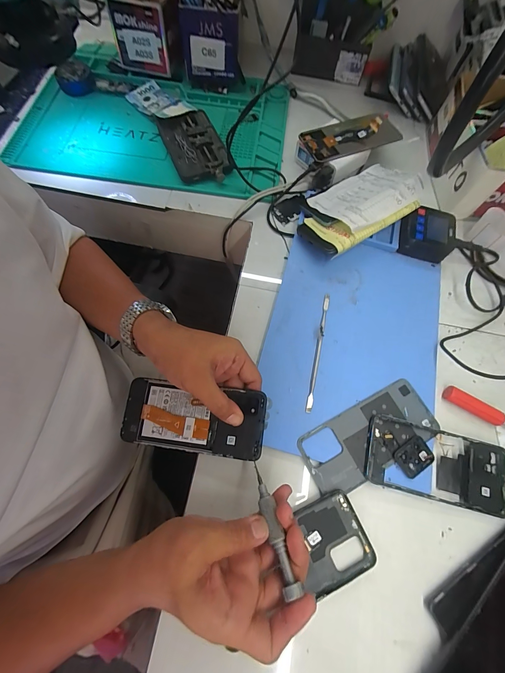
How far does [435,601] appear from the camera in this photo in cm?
27.9

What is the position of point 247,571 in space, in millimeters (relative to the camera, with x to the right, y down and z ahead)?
(-4, 194, 238)

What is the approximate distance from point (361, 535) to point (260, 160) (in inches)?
21.43

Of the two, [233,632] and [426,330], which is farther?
[426,330]

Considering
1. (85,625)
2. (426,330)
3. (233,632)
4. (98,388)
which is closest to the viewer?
(233,632)

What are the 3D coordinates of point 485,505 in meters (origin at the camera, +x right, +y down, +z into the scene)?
(0.255, 0.185, 0.315)

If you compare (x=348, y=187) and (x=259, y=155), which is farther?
(x=259, y=155)

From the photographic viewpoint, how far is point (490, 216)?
0.41 metres

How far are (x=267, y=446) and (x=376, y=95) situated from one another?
0.68 metres

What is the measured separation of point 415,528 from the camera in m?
0.31

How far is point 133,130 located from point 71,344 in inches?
16.00

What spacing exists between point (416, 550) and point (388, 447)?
4.06 inches

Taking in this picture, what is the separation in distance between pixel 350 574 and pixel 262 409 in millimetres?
182

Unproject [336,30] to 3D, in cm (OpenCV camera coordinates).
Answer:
(15.1, -54.9, 51.5)

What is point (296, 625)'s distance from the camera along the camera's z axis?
212mm

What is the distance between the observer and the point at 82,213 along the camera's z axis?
493 mm

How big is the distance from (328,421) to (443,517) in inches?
6.15

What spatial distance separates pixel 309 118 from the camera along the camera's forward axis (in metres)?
0.56

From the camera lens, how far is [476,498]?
0.32 metres

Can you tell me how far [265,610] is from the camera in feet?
0.75

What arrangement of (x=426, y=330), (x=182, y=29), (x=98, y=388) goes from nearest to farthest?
1. (x=98, y=388)
2. (x=426, y=330)
3. (x=182, y=29)

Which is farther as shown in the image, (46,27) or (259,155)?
(259,155)

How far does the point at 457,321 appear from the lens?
1.316ft
